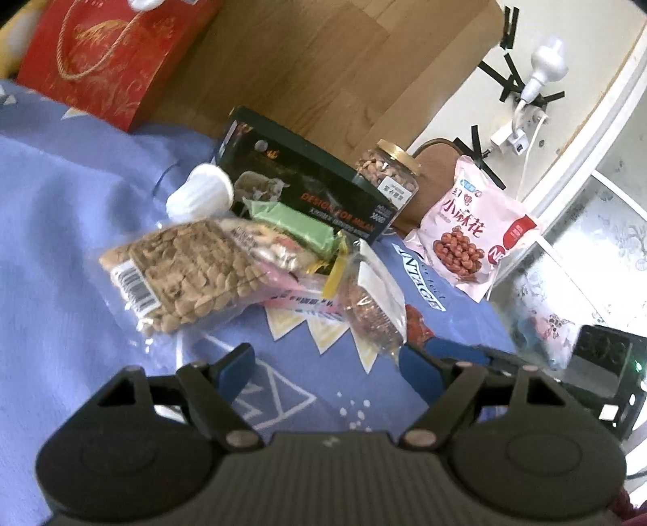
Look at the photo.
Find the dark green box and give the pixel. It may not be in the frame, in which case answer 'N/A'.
(307, 190)
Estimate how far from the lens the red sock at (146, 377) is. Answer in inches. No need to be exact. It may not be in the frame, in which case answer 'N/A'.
N/A
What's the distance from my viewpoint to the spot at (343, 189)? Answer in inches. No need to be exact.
The depth is 11in.
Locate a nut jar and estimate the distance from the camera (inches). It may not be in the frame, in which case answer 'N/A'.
(386, 174), 17in
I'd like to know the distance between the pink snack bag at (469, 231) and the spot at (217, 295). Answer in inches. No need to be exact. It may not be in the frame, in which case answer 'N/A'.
Somewhere around 20in.
